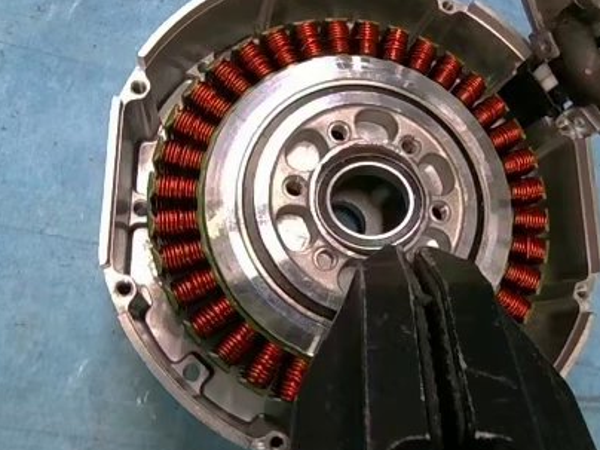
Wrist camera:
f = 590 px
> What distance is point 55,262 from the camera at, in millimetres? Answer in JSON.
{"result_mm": 120}
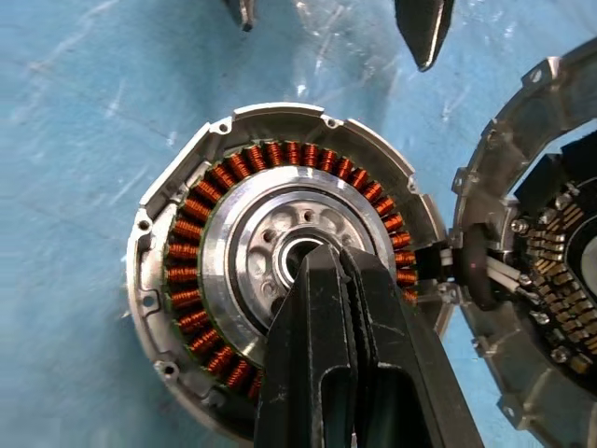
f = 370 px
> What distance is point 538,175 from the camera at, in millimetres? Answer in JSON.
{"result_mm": 93}
